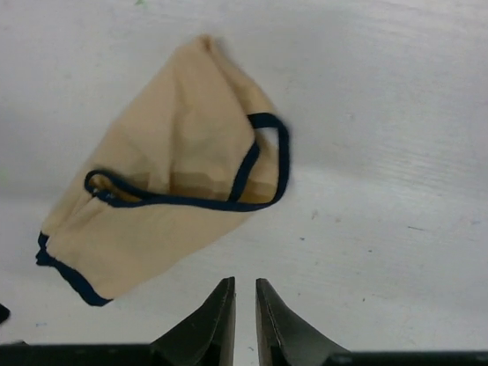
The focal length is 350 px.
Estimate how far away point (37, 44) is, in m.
0.209
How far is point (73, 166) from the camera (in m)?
0.247
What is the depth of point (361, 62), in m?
0.179
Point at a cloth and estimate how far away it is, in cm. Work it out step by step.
Pixel: (181, 168)
Endpoints: (106, 134), (221, 235)
Apparent size = sqrt((221 - 106)^2 + (235 - 134)^2) = 153 px
True size ≈ 10.4 cm
Distance = focal length * true size / apparent size = 350 * 10.4 / 153 = 23.8 cm
